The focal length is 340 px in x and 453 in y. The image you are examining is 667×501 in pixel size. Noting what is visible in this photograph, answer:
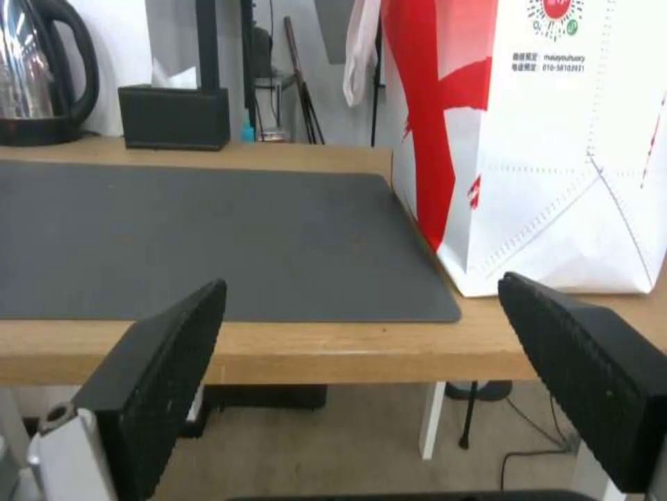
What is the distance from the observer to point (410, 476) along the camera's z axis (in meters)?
1.127

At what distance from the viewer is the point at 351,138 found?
10.200 feet

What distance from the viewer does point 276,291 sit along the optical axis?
0.307m

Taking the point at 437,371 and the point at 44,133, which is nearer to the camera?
the point at 437,371

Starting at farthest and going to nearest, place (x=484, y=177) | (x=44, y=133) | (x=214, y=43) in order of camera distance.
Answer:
(x=214, y=43), (x=44, y=133), (x=484, y=177)

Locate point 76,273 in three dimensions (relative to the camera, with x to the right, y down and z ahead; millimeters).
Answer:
(-243, 12, 312)

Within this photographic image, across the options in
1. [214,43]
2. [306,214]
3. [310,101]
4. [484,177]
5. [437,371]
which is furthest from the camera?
[310,101]

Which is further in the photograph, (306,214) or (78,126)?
(78,126)

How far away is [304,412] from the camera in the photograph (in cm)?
129.0

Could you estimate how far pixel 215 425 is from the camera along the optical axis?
3.974 ft

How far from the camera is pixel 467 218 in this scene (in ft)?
0.982

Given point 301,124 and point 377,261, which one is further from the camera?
point 301,124

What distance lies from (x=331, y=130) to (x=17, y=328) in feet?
9.777

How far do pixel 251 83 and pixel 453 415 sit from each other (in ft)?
4.321

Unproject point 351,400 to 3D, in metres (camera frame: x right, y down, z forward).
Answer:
(0.064, 0.434, 1.347)

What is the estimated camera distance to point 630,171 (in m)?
0.283

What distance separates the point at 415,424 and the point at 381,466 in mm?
212

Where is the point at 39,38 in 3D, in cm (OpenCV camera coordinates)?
(-59.0, -32.6, 66.1)

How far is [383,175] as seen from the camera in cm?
65.9

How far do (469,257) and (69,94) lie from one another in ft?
2.818

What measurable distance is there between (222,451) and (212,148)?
31.18 inches

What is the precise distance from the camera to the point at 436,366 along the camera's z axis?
256mm

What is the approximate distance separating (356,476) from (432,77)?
1.049 m
